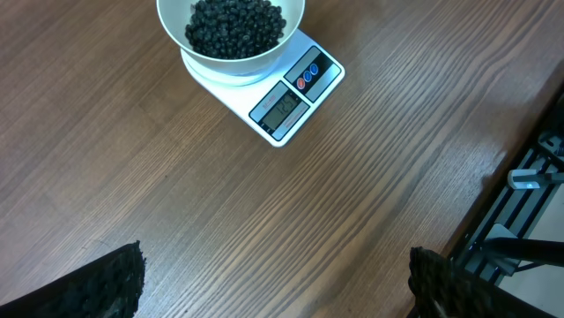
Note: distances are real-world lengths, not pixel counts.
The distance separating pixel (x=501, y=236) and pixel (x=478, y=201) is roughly 49 mm.
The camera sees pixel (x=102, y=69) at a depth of 405 mm.
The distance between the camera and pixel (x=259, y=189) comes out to 379 mm.
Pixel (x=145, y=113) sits 394 mm from the camera.
